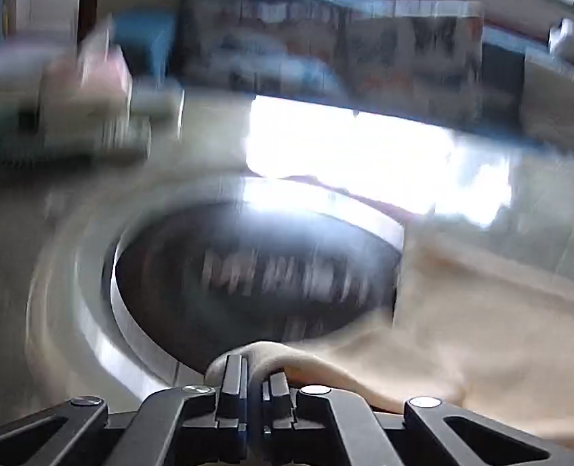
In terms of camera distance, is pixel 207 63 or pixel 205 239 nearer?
pixel 205 239

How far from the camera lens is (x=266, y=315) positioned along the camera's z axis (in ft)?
0.995

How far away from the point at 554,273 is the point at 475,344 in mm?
160

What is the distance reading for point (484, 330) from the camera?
1.068 ft

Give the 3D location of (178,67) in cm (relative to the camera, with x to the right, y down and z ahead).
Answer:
(-38.2, -59.7, 170.7)

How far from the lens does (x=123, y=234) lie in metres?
0.344

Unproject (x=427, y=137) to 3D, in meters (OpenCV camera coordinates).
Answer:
(0.187, -0.126, 0.642)

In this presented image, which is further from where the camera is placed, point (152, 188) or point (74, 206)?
point (152, 188)

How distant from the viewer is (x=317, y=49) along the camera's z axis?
1904 mm

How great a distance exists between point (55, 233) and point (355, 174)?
294 millimetres

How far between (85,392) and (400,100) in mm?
1899

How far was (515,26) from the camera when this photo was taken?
8.215 ft

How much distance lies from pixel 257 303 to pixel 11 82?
495 millimetres

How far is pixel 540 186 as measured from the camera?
0.589 meters

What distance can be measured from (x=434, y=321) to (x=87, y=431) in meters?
0.280

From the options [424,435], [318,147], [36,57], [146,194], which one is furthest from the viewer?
[36,57]

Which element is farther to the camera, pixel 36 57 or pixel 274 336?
pixel 36 57

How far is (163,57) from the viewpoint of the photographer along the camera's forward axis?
1.507 meters

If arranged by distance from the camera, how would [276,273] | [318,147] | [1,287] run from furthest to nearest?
[318,147]
[276,273]
[1,287]

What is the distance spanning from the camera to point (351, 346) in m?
0.281

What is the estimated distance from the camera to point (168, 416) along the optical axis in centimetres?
8.9

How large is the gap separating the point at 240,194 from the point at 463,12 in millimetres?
1909

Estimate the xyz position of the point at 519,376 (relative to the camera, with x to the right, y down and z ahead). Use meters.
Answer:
(0.150, 0.090, 0.289)
